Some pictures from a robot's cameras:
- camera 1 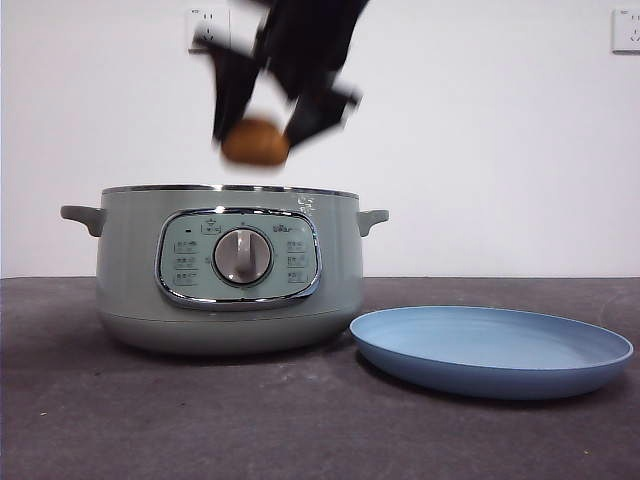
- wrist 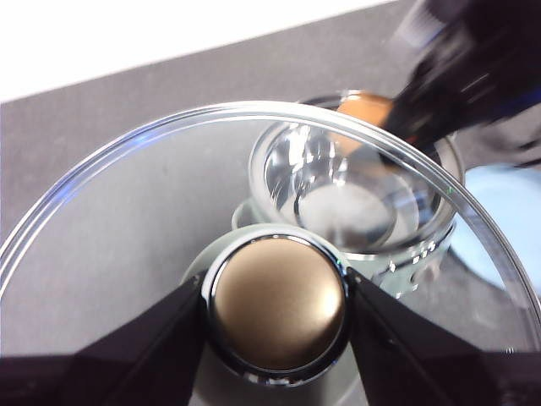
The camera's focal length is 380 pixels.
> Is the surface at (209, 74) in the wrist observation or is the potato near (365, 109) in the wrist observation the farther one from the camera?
The surface at (209, 74) in the wrist observation
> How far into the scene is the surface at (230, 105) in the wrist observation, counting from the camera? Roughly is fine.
Approx. 0.19 m
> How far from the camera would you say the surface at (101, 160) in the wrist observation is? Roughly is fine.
Approx. 0.17 m
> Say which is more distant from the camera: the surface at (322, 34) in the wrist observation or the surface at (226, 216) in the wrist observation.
The surface at (322, 34) in the wrist observation
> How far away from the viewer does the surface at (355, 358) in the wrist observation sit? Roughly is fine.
Approx. 0.11 m
